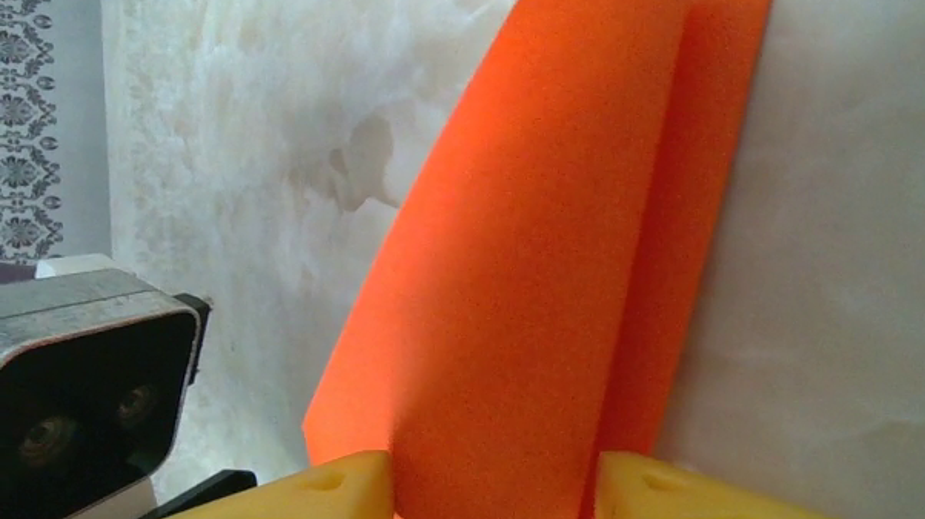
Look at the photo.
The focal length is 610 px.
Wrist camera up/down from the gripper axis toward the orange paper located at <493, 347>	up
